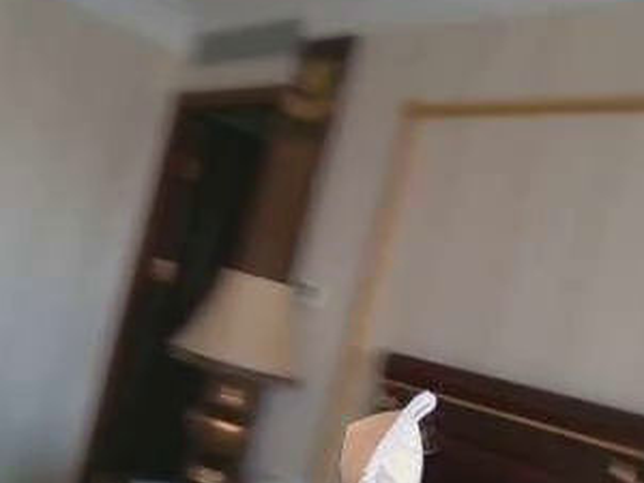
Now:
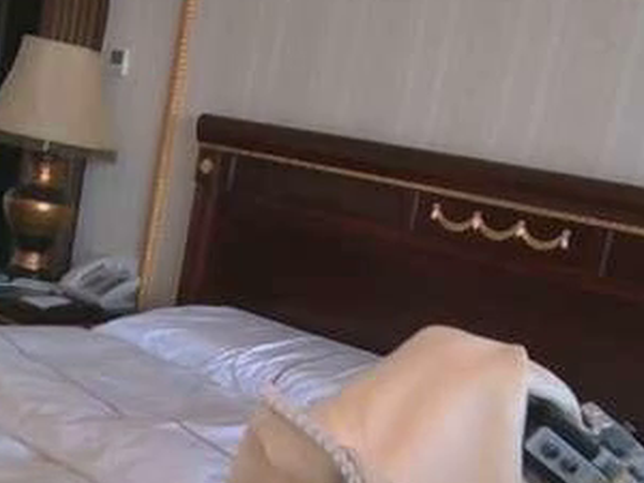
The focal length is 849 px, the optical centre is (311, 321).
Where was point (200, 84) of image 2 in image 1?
[387, 324]
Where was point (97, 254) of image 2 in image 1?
[273, 476]
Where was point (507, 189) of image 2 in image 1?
out of view
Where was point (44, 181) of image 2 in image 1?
[227, 401]
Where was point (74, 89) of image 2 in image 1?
[264, 319]
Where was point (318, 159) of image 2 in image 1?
[498, 407]
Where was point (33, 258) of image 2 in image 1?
[211, 475]
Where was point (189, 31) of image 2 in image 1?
[377, 273]
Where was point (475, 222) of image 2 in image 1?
out of view
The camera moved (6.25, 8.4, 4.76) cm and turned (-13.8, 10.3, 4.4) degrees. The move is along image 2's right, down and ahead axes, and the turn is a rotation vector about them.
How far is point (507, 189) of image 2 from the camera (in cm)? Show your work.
Match in image 1: out of view, so can't triangulate
Depth by eye ≈ 192.3 cm
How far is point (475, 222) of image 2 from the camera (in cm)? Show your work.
Match in image 1: out of view, so can't triangulate
Depth by eye ≈ 197.4 cm
